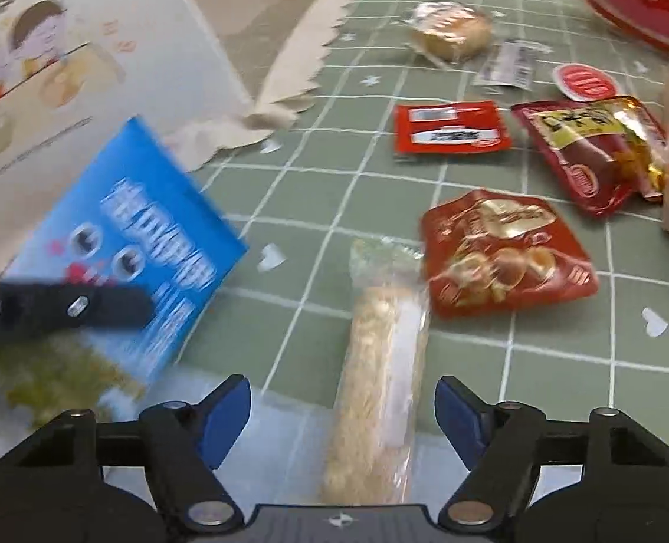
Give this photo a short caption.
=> Gripper above packaged snacks on a checked cloth
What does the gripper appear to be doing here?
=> Picking up packaged snacks
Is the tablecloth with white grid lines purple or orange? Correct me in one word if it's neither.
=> Green
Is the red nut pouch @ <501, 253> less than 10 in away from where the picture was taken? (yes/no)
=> Yes.
